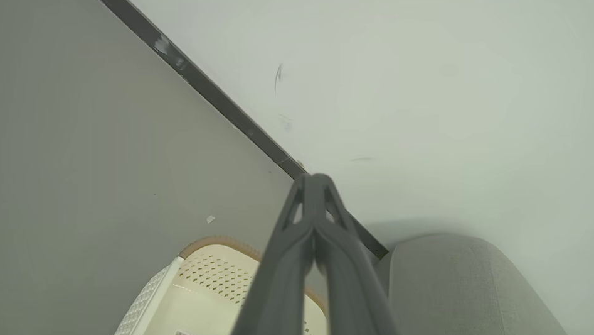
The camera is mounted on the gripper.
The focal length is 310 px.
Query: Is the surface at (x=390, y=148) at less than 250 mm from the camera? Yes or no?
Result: No
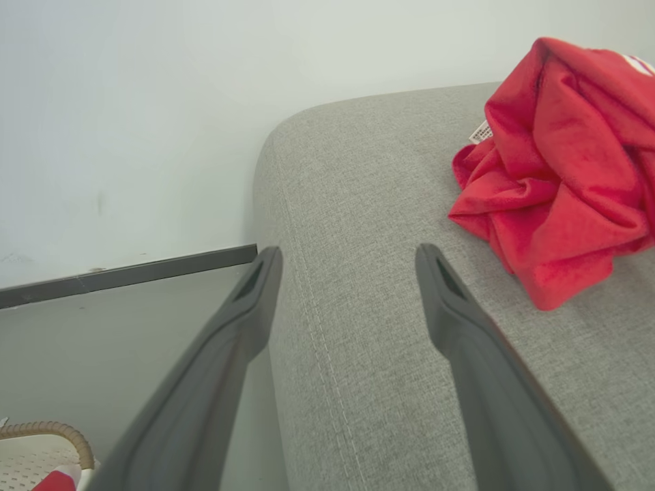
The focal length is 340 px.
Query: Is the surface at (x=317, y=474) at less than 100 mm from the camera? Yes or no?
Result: No
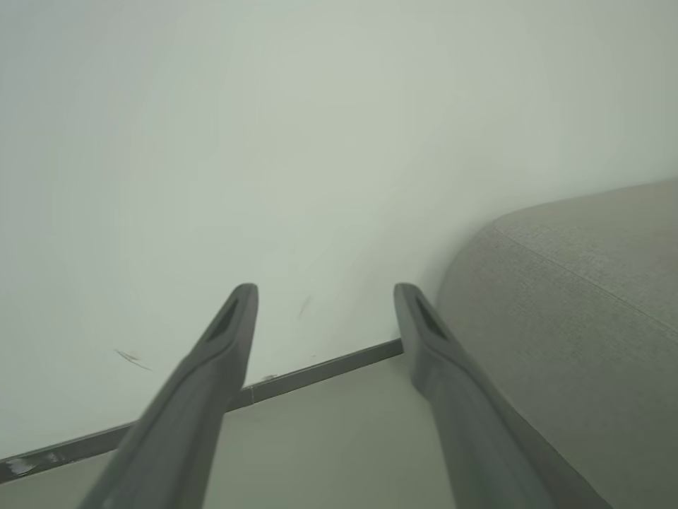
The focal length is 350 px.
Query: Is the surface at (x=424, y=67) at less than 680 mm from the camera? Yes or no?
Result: Yes
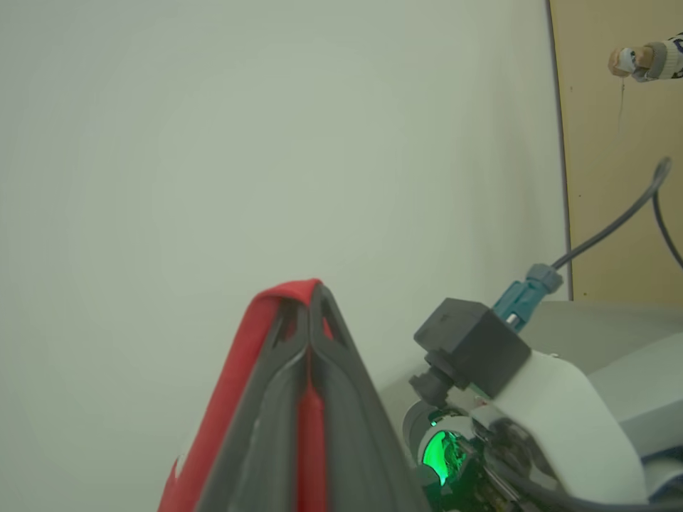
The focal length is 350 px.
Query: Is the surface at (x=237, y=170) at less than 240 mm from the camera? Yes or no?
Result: No
